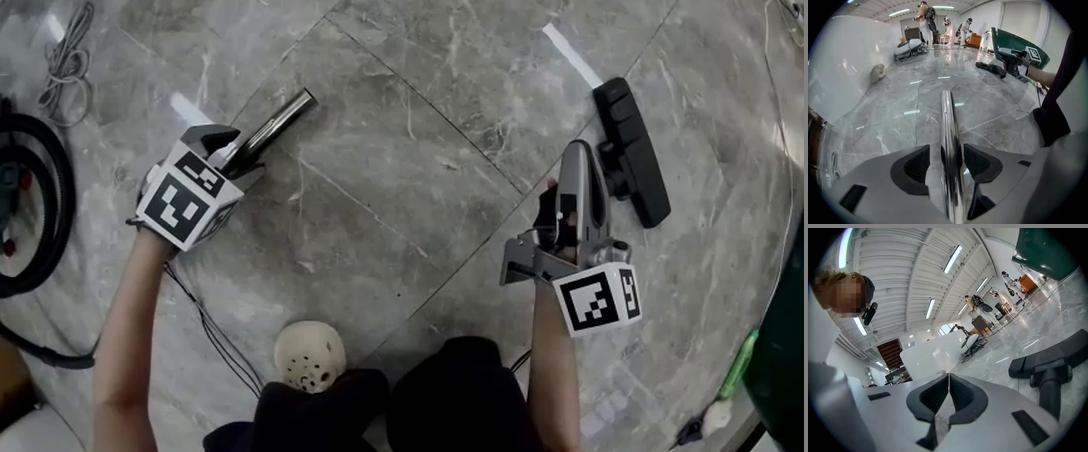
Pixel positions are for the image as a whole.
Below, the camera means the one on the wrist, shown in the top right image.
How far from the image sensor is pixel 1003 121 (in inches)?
6.55

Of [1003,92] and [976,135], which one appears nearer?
[976,135]

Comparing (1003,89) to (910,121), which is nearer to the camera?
(910,121)

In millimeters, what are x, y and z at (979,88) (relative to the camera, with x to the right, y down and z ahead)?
(136, -105, 251)

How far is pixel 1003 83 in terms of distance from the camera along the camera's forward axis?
0.298 m

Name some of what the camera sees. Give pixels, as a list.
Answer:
- wand (947, 127)

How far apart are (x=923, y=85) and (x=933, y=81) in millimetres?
47

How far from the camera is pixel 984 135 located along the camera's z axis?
0.145m

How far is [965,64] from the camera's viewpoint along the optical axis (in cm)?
41.8

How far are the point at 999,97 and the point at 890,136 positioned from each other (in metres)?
0.387

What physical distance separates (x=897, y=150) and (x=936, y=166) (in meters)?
0.095

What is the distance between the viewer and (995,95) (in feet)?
0.764

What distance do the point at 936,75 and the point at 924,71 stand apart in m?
0.106

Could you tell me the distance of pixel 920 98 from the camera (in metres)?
0.206

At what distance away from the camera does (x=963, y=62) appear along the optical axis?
45.5 centimetres

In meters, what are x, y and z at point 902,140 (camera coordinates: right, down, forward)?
(-0.103, 0.064, 0.132)

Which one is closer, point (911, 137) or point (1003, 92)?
point (911, 137)

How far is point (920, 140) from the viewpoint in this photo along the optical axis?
0.136m
